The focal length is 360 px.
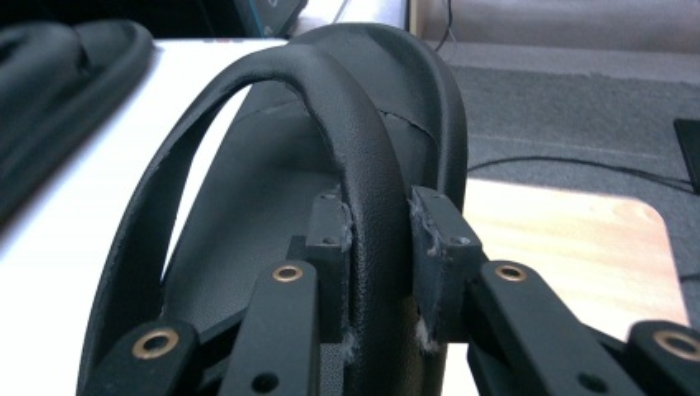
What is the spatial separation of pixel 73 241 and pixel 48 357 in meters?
0.132

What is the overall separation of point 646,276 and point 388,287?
0.333 metres

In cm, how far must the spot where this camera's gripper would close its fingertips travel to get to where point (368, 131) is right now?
2.8

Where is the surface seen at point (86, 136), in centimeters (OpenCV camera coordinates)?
(-38.8, -9.1, 52.6)

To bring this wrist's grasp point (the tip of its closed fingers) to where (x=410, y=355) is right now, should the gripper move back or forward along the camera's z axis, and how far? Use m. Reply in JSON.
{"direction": "back", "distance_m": 0.023}

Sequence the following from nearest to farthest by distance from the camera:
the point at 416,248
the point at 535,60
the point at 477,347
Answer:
the point at 477,347
the point at 416,248
the point at 535,60

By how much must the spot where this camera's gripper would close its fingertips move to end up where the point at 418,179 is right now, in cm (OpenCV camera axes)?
(2.0, -1.4, 3.9)

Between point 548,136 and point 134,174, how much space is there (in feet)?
4.056

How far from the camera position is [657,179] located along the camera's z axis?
1.072 meters

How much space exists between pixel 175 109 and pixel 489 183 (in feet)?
1.475

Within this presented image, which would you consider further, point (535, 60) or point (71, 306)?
point (535, 60)

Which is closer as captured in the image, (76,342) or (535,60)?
(76,342)

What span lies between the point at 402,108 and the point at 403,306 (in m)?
0.108

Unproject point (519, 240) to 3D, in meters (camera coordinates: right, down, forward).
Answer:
(0.163, 0.041, 0.344)

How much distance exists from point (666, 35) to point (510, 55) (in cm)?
50.7

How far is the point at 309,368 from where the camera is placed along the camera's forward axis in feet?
0.166

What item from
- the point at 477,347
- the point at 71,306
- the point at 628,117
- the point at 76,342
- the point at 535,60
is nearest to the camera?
the point at 477,347

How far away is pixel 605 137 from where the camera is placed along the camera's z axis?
3.888 feet

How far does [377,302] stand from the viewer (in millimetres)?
85

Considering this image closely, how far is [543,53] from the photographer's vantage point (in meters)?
1.461

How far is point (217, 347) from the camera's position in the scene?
0.066 meters

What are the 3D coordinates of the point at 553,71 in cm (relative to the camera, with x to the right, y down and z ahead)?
(79.8, -49.1, 139.0)

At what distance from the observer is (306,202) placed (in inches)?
6.54

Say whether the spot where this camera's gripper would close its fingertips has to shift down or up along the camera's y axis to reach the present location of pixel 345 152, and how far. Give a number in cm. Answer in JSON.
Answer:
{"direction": "up", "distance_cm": 1.9}

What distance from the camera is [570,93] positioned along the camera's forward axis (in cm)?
131.8

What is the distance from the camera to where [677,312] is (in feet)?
0.949

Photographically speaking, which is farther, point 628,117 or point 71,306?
point 628,117
